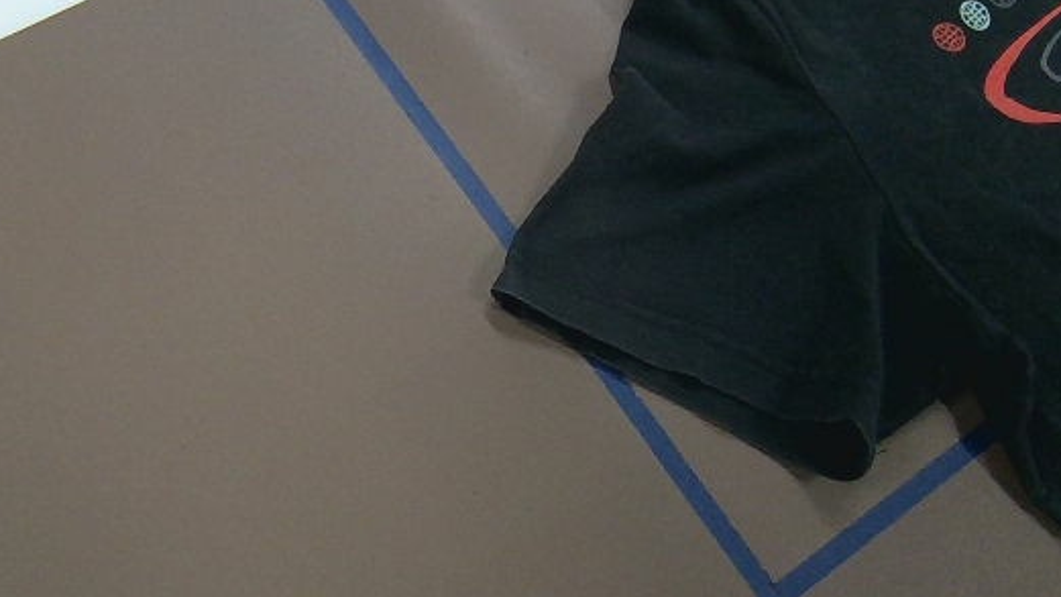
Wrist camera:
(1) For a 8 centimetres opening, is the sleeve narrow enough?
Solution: no
